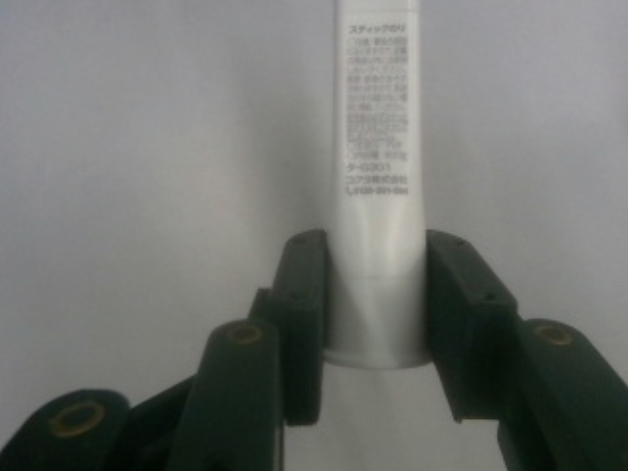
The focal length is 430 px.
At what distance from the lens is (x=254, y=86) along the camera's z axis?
15.7 cm

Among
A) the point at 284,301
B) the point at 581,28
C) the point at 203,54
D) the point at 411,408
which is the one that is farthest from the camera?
the point at 581,28

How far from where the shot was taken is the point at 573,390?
0.177ft

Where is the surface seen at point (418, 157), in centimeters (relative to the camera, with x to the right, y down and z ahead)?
(2.0, -1.5, 8.0)

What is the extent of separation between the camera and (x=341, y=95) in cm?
8.1

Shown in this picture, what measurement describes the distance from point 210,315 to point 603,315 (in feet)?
0.453

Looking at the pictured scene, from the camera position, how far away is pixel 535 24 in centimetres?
17.7

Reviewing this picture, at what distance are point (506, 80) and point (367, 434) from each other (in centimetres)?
14.4

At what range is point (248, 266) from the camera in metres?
0.142

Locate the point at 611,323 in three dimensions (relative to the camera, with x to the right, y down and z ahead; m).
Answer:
(0.108, 0.032, 0.150)

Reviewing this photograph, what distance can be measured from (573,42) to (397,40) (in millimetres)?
143

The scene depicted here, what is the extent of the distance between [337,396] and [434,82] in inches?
4.78

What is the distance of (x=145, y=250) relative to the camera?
0.140 metres

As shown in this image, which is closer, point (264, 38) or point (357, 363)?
point (357, 363)

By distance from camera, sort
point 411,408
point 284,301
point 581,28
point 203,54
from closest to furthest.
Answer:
point 284,301 → point 411,408 → point 203,54 → point 581,28

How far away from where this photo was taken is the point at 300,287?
0.237ft

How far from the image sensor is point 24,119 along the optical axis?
0.146m

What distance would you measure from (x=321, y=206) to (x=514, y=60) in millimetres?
103

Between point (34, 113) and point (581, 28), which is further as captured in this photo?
point (581, 28)

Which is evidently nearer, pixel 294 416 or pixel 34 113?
pixel 294 416

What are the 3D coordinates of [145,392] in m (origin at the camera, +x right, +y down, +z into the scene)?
(-0.050, 0.047, 0.130)

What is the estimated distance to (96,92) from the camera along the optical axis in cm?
15.0

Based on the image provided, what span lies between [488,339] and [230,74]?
0.131 m
